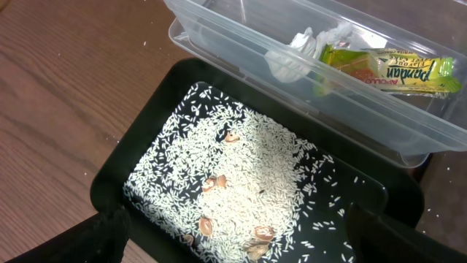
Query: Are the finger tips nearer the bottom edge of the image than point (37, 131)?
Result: yes
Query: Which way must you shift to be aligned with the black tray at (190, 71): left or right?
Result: left
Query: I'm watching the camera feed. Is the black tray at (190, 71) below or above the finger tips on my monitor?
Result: above
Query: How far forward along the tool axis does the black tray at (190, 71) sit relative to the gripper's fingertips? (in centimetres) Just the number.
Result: 20.3
